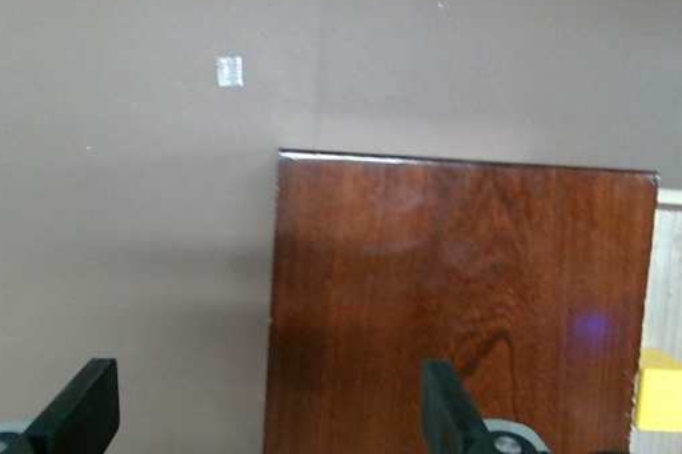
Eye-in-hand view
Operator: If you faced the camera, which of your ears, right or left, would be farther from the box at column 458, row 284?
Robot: right
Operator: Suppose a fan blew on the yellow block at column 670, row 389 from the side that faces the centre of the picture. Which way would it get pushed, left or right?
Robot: right
